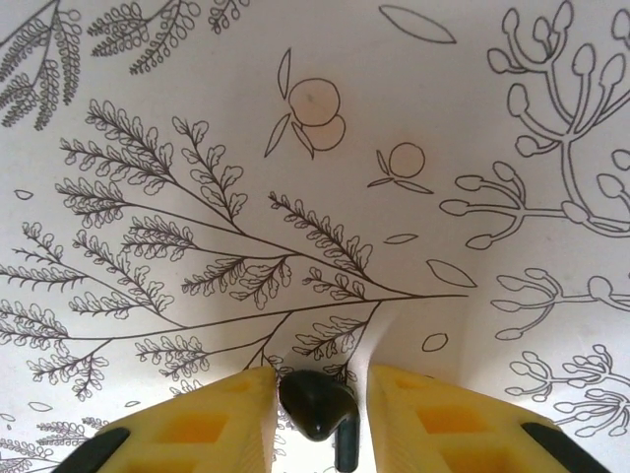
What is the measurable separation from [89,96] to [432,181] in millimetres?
70

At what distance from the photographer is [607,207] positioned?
0.072m

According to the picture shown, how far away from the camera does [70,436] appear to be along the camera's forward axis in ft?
0.369

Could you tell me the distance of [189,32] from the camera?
0.070 metres

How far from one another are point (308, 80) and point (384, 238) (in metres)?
0.034

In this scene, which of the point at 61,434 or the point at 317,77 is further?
the point at 61,434

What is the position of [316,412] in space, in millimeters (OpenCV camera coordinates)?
(0, 39, 85)

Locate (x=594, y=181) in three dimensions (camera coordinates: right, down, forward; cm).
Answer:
(5.1, -1.0, 7.0)

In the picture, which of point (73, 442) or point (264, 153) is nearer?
point (264, 153)

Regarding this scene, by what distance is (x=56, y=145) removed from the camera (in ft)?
0.265

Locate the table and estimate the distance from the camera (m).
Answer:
[295,148], 0.075 m

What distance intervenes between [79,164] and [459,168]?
7.8 cm

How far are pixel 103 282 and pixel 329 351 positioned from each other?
0.185 ft

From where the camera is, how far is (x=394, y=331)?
87 mm

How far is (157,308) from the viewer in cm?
9.2

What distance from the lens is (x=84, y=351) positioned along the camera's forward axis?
10.0 centimetres

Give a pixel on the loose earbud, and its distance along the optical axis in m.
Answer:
(315, 404), 0.086 m

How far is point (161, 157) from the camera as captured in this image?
79 mm
